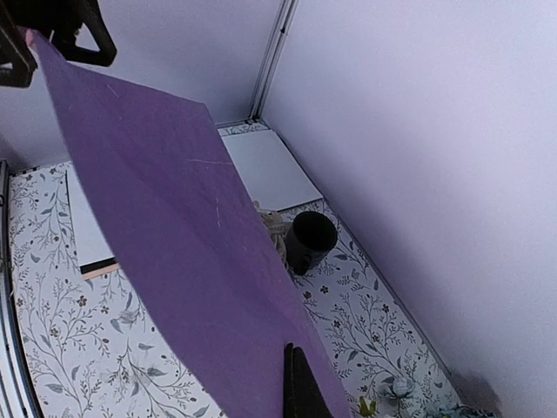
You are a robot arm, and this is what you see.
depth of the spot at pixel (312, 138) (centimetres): 72.8
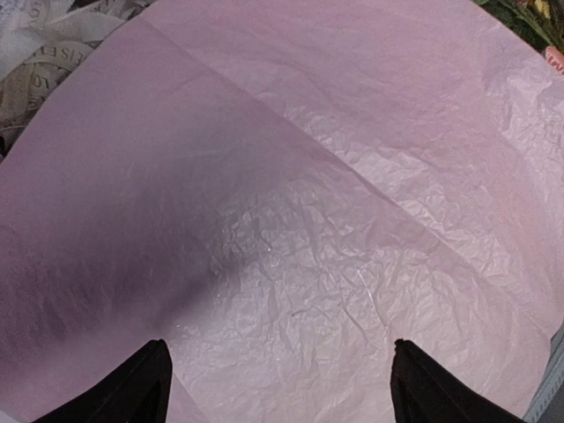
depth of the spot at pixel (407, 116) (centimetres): 22.9
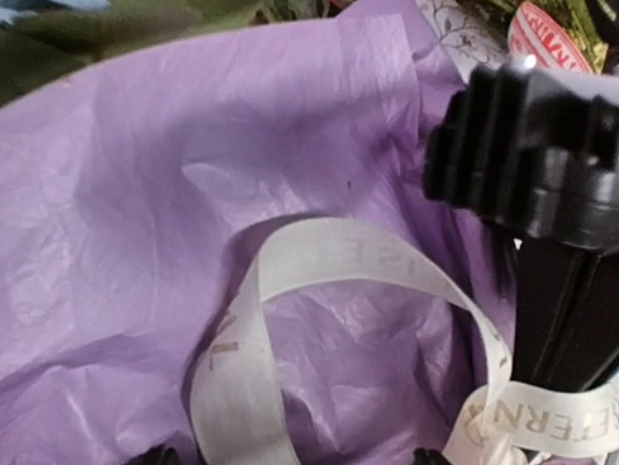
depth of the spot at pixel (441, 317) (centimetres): 13.8
